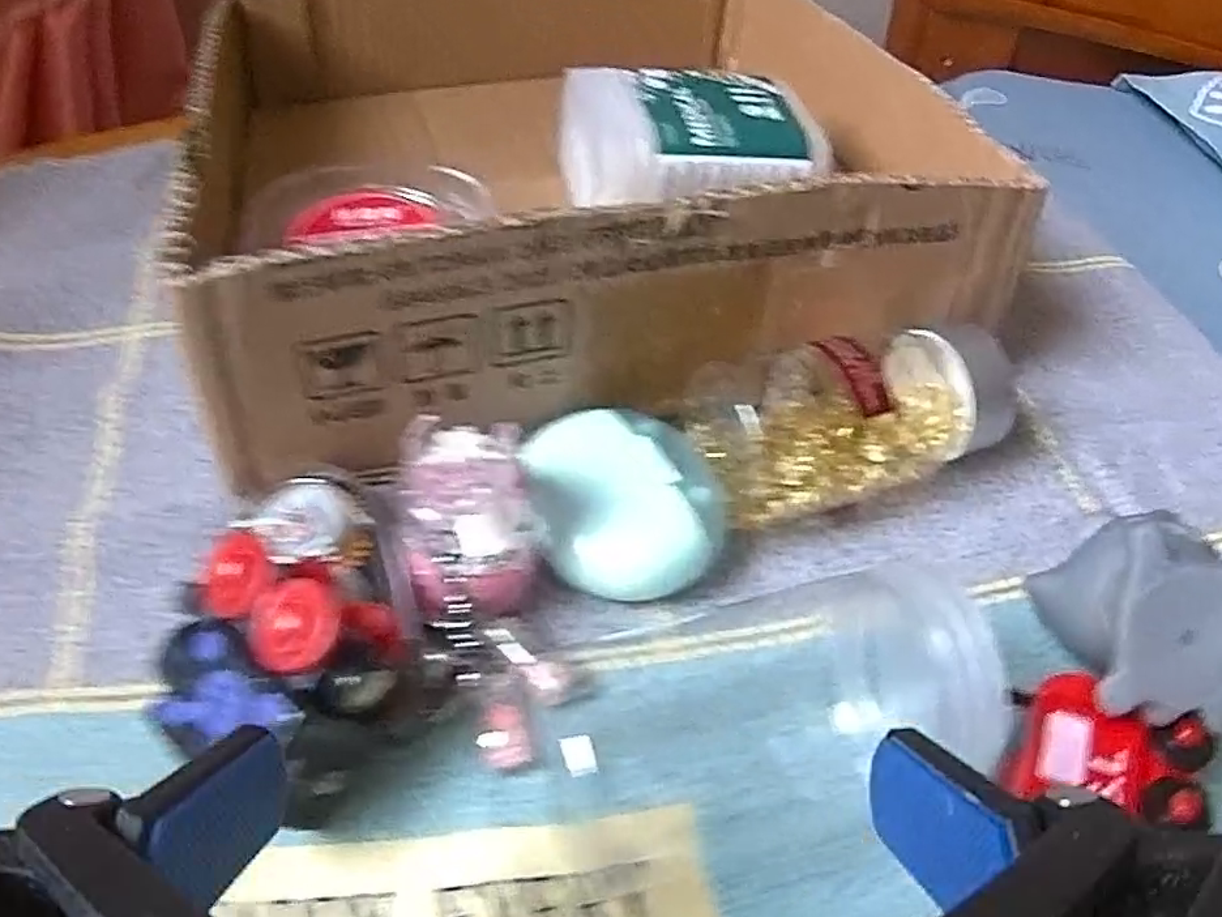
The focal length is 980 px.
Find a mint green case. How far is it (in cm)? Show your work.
Position in the image: (624, 502)
Opposite edges: (541, 527), (718, 479)
Size in the image = √((718 - 541)² + (527 - 479)²) = 183 px
True size ≈ 4.8 cm
Depth = focal length × true size / size in the image = 980 × 4.8 / 183 = 25.7 cm
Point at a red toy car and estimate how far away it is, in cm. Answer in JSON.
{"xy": [1101, 756], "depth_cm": 18.6}
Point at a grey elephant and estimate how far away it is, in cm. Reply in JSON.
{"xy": [1159, 619], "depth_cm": 17.7}
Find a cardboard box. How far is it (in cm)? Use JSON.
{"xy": [592, 312], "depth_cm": 24.5}
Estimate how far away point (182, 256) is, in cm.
21.1
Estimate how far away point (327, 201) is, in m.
0.264
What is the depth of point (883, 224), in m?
0.250
